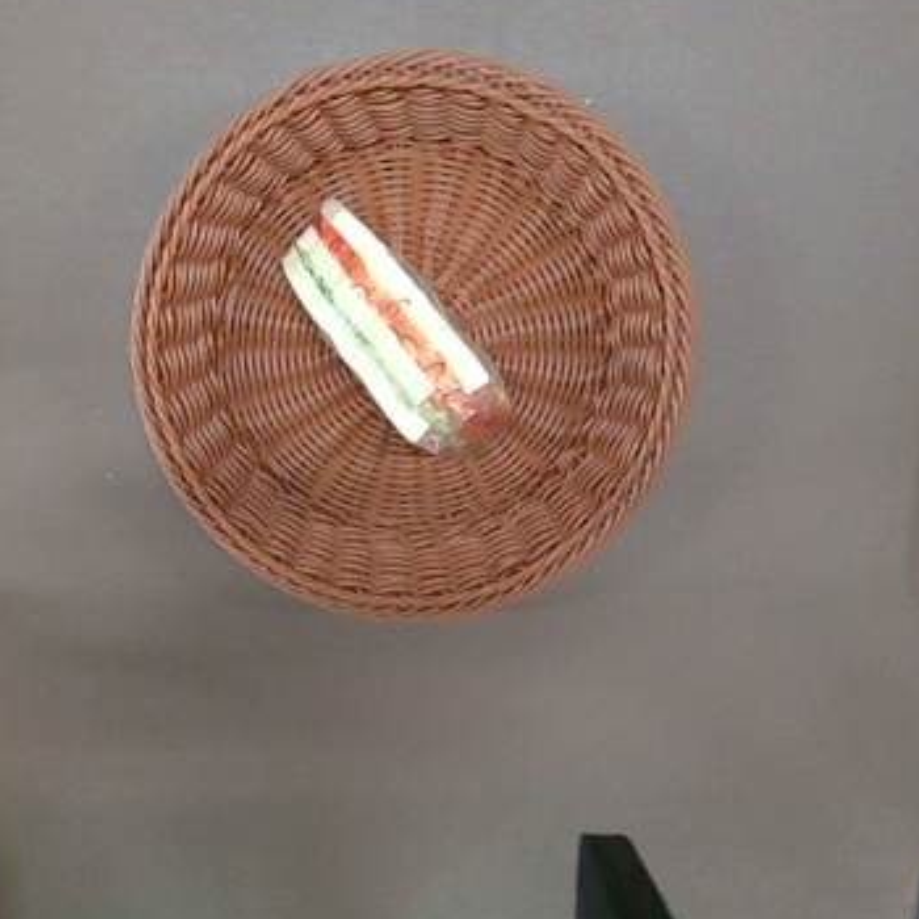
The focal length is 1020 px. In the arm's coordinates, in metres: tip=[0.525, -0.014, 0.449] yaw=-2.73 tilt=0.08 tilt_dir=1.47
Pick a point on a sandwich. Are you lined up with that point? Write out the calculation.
Sandwich: pixel (395, 363)
Where the gripper would land: (366, 434)
Offset right in the picture ~ 0.018 m
Offset up in the picture ~ 0.048 m
Picture right, in the arm's axes = (cos(yaw), sin(yaw)) = (cos(-2.73), sin(-2.73)) = (-0.916, -0.400)
Picture up, in the arm's axes = (-sin(yaw), cos(yaw)) = (0.400, -0.916)
Move = offset right * picture right + offset up * picture up = 0.018 * (-0.916, -0.400) + 0.048 * (0.400, -0.916) = (0.003, -0.051) m
New position = tip + move = (0.525, -0.014) + (0.003, -0.051) = (0.528, -0.065) m
Length of the move = sqrt(0.003**2 + (-0.051)**2) = 0.051 m
Lined up (within 0.02 m)? 0.051 >= 0.02, so no
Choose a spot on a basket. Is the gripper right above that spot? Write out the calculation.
Basket: pixel (224, 195)
Where the gripper would land: (366, 434)
Offset right in the picture ~ -0.070 m
Offset up in the picture ~ 0.131 m
Picture right, in the arm's axes = (cos(yaw), sin(yaw)) = (cos(-2.73), sin(-2.73)) = (-0.916, -0.400)
Picture up, in the arm's axes = (-sin(yaw), cos(yaw)) = (0.400, -0.916)
Move = offset right * picture right + offset up * picture up = -0.070 * (-0.916, -0.400) + 0.131 * (0.400, -0.916) = (0.117, -0.092) m
New position = tip + move = (0.525, -0.014) + (0.117, -0.092) = (0.642, -0.106) m
Length of the move = sqrt(0.117**2 + (-0.092)**2) = 0.149 m
Lined up (within 0.02 m)? 0.149 >= 0.02, so no
